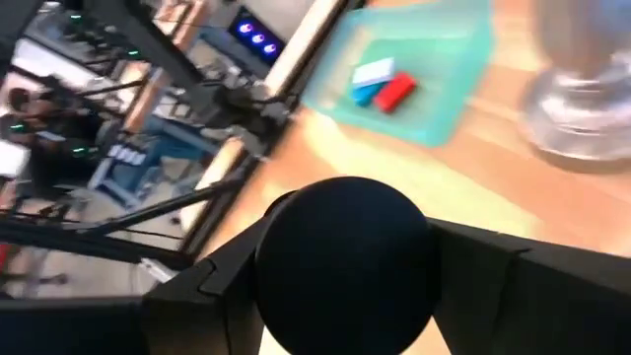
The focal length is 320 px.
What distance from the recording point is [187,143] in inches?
90.40

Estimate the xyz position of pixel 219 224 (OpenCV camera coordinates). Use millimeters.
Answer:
(-214, 108, 725)

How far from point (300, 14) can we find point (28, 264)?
4.273 meters

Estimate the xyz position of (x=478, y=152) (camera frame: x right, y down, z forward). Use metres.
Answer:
(0.199, -0.029, 0.386)

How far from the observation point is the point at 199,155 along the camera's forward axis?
94.19 inches

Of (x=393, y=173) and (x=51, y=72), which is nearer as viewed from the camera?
(x=393, y=173)

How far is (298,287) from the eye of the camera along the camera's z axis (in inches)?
3.00

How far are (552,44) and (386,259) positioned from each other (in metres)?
0.245

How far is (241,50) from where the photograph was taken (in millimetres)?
2388

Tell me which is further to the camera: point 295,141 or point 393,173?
point 295,141

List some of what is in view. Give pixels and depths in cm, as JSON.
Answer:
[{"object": "blue block", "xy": [367, 94], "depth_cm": 52.5}, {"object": "short dark-capped cylinder", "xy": [343, 265], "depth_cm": 7.8}]

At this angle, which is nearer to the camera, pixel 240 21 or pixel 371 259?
pixel 371 259

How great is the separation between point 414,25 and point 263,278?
518 mm

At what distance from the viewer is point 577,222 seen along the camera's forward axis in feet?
0.979

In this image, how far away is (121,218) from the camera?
0.622 metres

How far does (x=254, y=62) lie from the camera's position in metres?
2.468

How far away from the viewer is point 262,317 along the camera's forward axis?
0.248 ft
